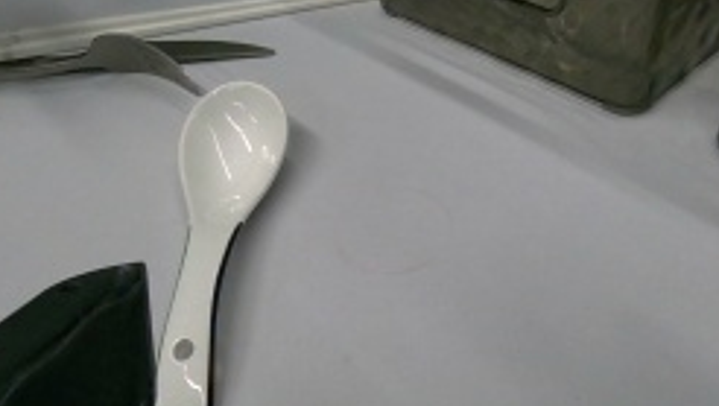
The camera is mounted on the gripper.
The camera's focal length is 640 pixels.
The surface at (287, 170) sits 9.7 inches from the camera.
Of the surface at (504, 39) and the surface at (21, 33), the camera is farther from the surface at (21, 33).
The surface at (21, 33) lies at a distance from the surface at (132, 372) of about 14.4 inches.
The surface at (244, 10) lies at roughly 13.9 inches from the camera.
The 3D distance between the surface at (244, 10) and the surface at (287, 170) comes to 5.7 inches.
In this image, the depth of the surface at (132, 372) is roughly 2.9 inches.
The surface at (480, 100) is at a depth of 10.1 inches.
